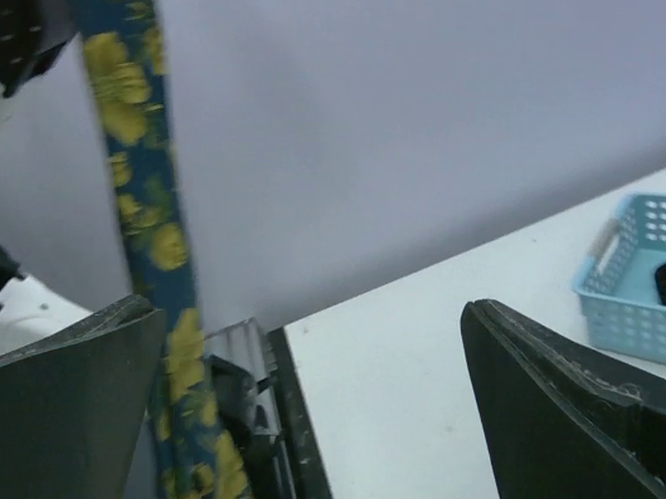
Would you say the surface at 535,426 sits under 2 in away from the camera? Answer in JSON.
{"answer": false}
Estimate the camera's range to the surface at 233,294. (Unit: inches) Roughly is fine. Answer in JSON.
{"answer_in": 32}
Checking: how far is the surface at 329,383 from my camera right now in inches? Roughly is fine. Answer in JSON.
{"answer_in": 27}
Depth difference? the surface at 394,260 vs. the surface at 238,21. (Unit: inches) Roughly is fine. Answer in JSON.
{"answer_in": 8}
Work out how far the surface at 565,249 is from the camera's viewpoint. (Unit: inches) Roughly is fine. Answer in JSON.
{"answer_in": 30}
If you stretched a string from the surface at 238,21 straight to the surface at 329,383, how long would it be in inches? Roughly is fine. Answer in JSON.
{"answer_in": 18}
